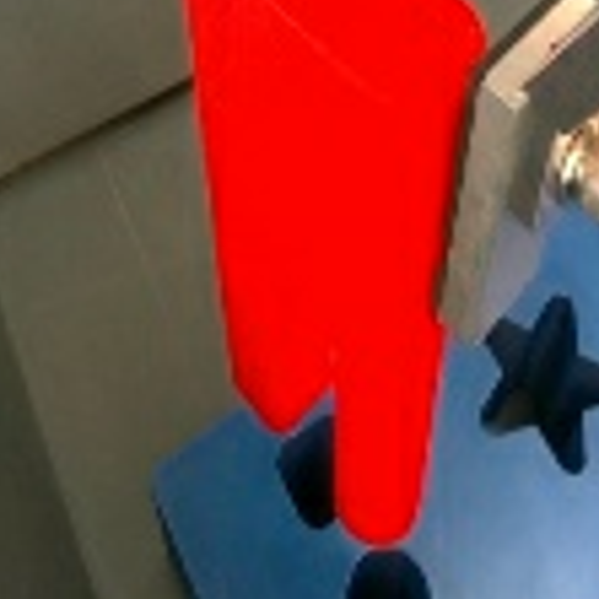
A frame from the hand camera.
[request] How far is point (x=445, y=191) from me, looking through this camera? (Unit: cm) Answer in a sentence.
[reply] The distance from the camera to point (x=445, y=191) is 11.9 cm.
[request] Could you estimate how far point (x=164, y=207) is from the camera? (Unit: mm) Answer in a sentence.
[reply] In camera coordinates, point (x=164, y=207) has a depth of 339 mm.
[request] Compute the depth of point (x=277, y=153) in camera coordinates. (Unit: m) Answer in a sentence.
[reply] Relative to the camera, point (x=277, y=153) sits at a depth of 0.137 m.
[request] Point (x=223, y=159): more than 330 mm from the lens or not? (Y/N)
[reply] N
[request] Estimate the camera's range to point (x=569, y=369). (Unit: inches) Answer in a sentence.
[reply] Point (x=569, y=369) lies at roughly 10.5 in from the camera.
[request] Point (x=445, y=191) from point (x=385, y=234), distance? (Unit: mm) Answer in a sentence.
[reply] The actual distance between point (x=445, y=191) and point (x=385, y=234) is close to 11 mm.
